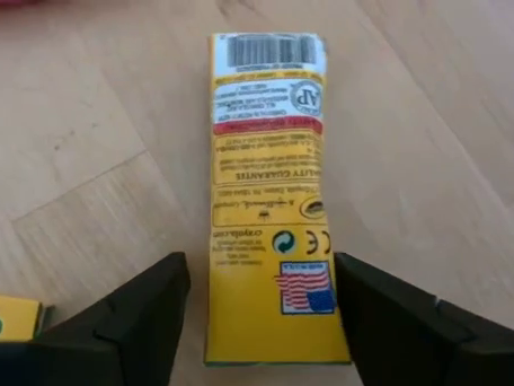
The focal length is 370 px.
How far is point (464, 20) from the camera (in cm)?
12.3
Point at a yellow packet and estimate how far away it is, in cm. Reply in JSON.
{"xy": [271, 203], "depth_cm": 8.9}
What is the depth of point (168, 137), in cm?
10.8
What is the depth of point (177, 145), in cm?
10.8
